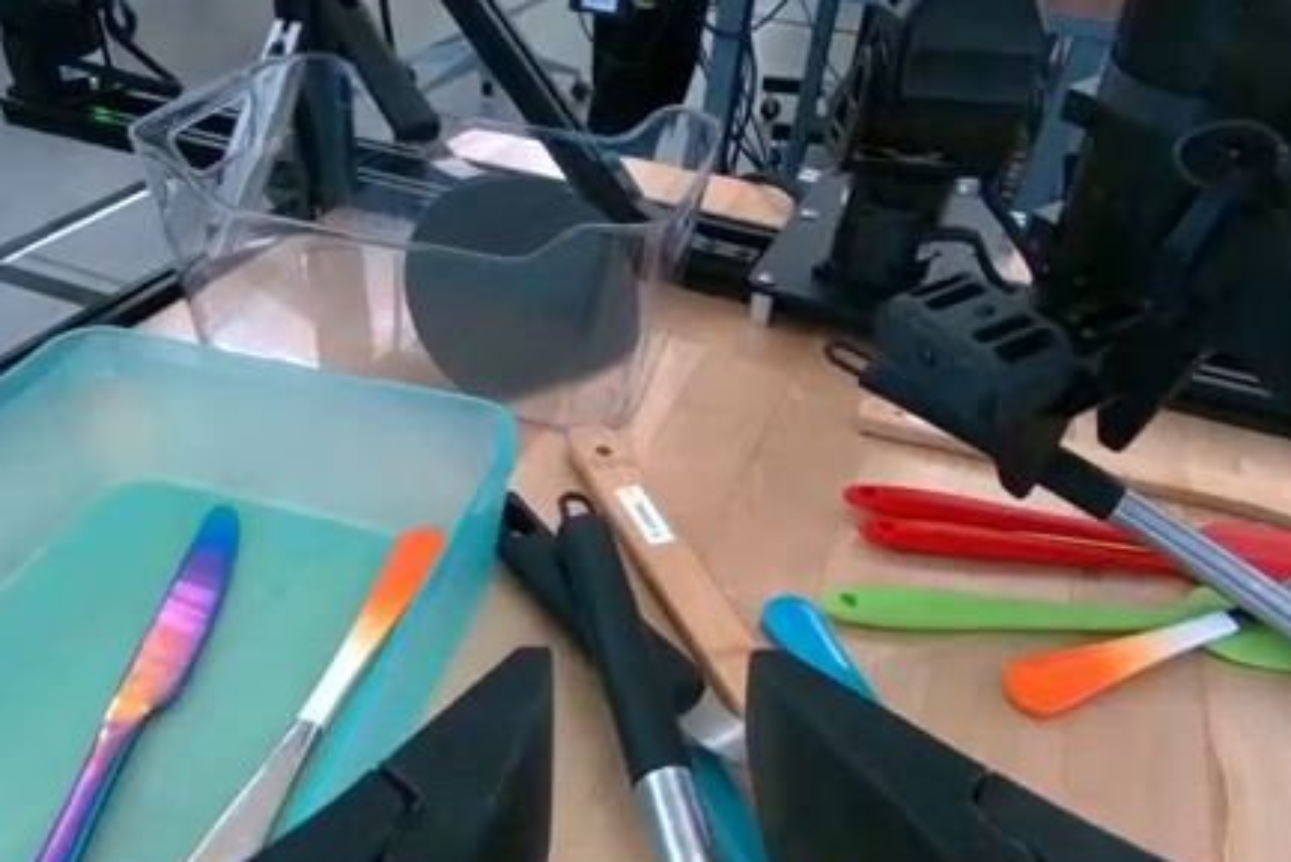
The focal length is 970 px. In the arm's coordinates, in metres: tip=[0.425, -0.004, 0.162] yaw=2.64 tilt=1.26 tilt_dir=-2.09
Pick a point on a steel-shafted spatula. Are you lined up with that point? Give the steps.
Steel-shafted spatula: at (1289, 624)
Spot straight below the gripper: below the image
Offset right in the image ≈ 0.268 m
Offset up in the image ≈ 0.186 m
Image right, in the arm's axes = (cos(yaw), sin(yaw)) = (cos(2.64), sin(2.64)) = (-0.877, 0.481)
Image up, in the arm's axes = (-sin(yaw), cos(yaw)) = (-0.481, -0.877)
Move = offset right × image right + offset up × image up = 0.268 × (-0.877, 0.481) + 0.186 × (-0.481, -0.877) = (-0.325, -0.034) m
Target = tip + move = (0.425, -0.004) + (-0.325, -0.034) = (0.100, -0.038) m
Length of the move = √((-0.325)² + (-0.034)²) = 0.327 m
Lined up (within 0.02 m)? 0.327 ≥ 0.02, so no
